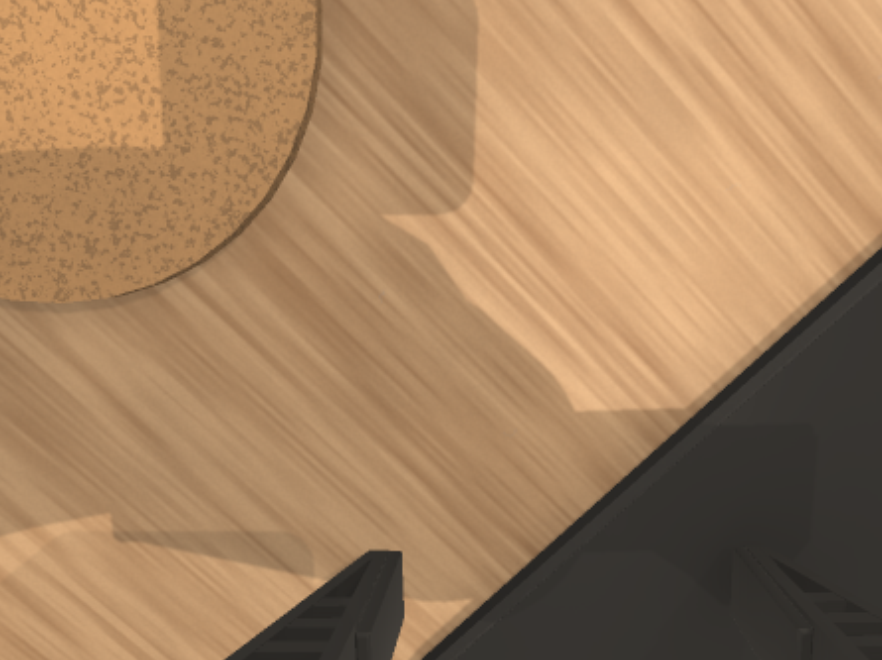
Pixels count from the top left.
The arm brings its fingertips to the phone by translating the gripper 5.3cm right, 2.3cm up and 0.2cm forward.
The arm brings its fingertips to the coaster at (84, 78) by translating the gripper 8.5cm left, 9.2cm up and 0.0cm back.
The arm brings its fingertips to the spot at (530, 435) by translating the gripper 0.7cm left, 2.7cm up and 0.8cm forward.
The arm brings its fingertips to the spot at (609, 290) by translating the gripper 0.8cm right, 5.6cm up and 0.8cm forward.
